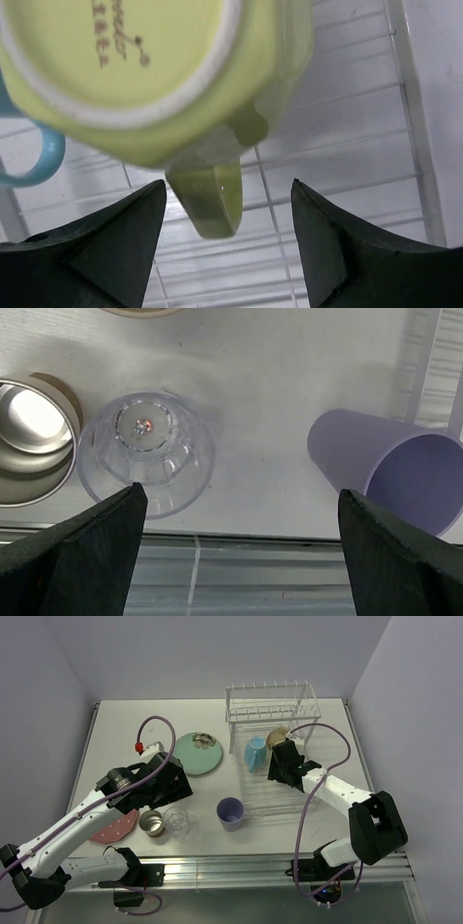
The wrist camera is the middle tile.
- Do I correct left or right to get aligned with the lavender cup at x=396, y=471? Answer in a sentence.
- Relative to my fingers, the lavender cup at x=396, y=471 is on my right.
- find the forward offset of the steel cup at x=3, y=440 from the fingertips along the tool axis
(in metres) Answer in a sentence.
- Along where the gripper points, the separation between its tips and the steel cup at x=3, y=440 is 0.11m.
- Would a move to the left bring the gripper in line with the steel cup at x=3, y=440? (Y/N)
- Y
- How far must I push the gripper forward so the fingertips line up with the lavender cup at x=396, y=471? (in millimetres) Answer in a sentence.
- Moving straight along its axis, the tool tip reaches the level of the lavender cup at x=396, y=471 after 118mm.
